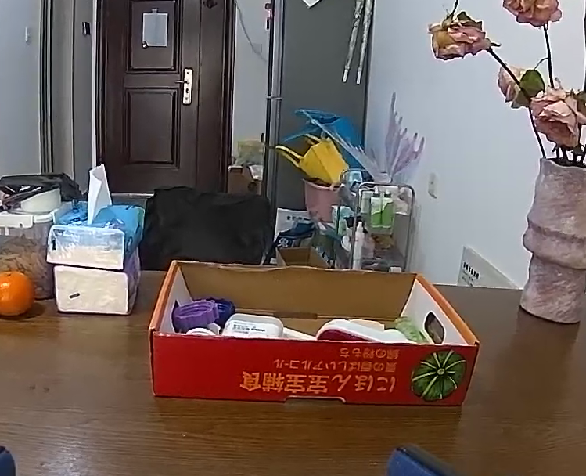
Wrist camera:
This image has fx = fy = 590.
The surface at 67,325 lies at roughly 0.692m from the camera.
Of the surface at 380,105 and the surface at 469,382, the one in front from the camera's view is the surface at 469,382.
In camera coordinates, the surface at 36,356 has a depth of 0.605m.
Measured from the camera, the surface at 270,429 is 0.517m away.
